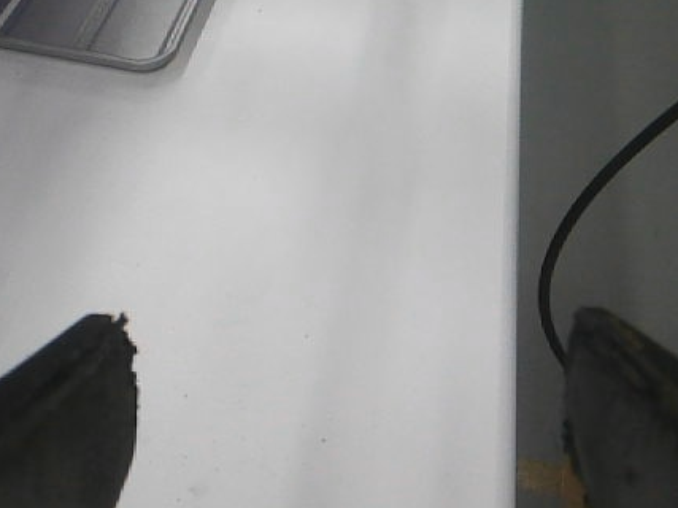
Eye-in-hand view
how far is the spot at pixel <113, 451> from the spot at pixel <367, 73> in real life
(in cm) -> 33.0 centimeters
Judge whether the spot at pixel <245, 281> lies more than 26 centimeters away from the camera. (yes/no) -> yes
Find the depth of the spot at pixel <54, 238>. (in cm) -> 33.8 centimeters
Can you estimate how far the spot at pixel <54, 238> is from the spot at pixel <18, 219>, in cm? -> 2.0 centimeters
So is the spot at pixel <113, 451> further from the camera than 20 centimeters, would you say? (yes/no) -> no
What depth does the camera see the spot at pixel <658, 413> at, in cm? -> 8.9 centimeters
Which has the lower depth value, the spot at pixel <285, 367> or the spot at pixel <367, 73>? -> the spot at pixel <285, 367>
